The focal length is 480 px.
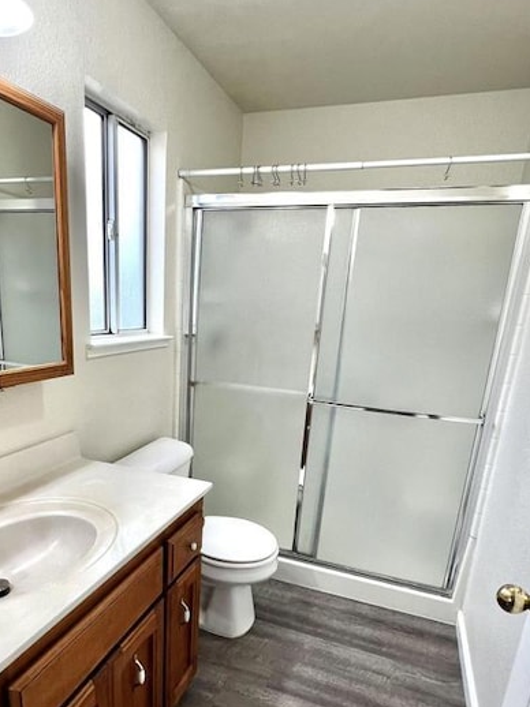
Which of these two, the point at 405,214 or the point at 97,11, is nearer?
the point at 97,11

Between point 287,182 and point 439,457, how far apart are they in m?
1.70

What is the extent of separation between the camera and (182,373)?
2.44m

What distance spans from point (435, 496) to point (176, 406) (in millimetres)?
1315

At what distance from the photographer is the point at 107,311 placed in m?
1.98

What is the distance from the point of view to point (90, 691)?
2.94ft

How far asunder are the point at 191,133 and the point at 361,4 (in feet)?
2.64

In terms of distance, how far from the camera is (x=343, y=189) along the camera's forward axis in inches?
118

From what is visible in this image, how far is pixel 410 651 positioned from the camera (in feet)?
6.25

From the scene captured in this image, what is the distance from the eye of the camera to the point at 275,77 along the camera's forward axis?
2.56 meters

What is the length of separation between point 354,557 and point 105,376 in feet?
4.96

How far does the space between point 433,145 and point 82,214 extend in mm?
1981

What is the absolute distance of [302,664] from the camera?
1.76m

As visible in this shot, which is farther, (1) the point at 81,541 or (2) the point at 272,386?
(2) the point at 272,386

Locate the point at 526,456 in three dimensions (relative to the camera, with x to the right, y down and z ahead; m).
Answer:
(0.82, 0.34, 1.56)

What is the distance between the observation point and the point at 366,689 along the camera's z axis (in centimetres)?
166

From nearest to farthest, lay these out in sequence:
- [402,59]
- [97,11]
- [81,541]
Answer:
1. [81,541]
2. [97,11]
3. [402,59]

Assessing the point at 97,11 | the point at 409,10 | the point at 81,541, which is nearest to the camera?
the point at 81,541

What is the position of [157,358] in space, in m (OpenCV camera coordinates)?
(-0.50, 0.04, 2.19)

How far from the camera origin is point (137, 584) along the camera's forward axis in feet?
3.54

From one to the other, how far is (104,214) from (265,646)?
1.88 meters

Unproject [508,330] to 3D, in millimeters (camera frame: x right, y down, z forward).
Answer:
(958, -59, 2072)
